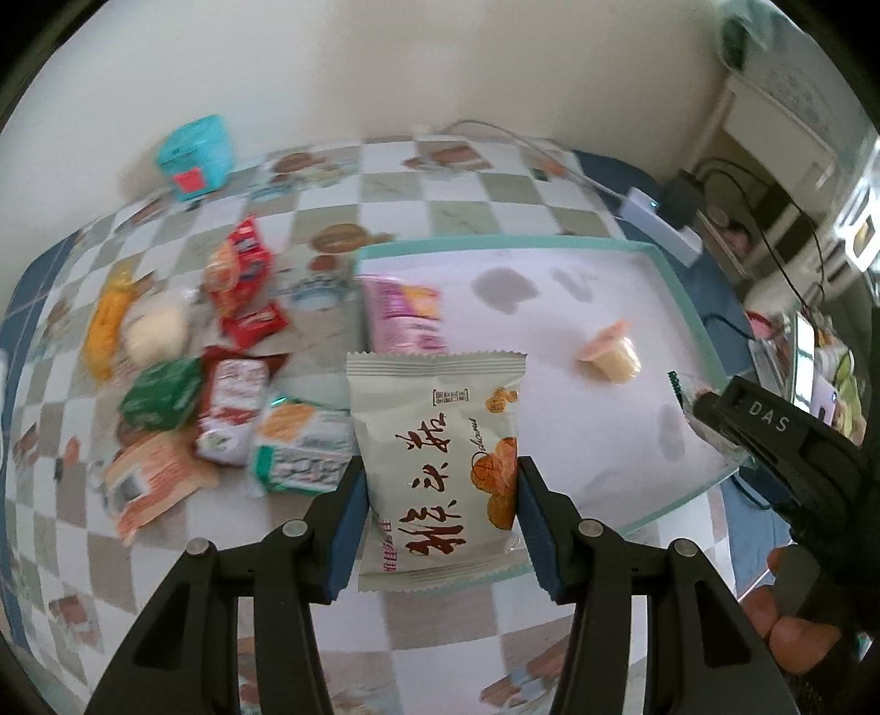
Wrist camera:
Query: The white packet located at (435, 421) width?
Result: about 46 mm
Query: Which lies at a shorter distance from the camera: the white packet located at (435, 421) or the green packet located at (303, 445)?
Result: the white packet
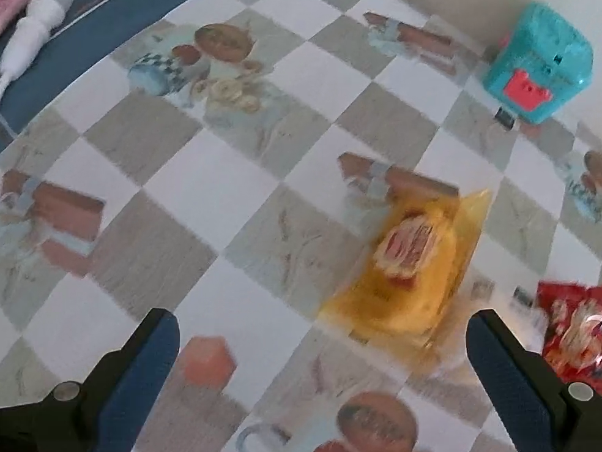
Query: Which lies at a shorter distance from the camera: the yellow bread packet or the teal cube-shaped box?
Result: the yellow bread packet
